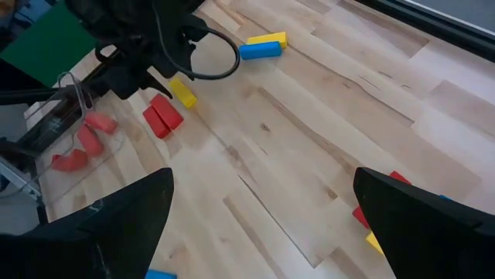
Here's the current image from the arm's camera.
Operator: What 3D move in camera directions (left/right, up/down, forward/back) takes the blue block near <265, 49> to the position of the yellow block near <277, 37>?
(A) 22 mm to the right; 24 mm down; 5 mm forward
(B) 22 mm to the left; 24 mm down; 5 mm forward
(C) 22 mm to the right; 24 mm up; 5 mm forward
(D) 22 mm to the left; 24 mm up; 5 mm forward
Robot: C
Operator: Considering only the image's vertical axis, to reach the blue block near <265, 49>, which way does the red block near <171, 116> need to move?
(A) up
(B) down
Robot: A
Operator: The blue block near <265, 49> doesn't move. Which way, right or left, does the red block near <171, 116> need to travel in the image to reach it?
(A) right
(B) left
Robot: A
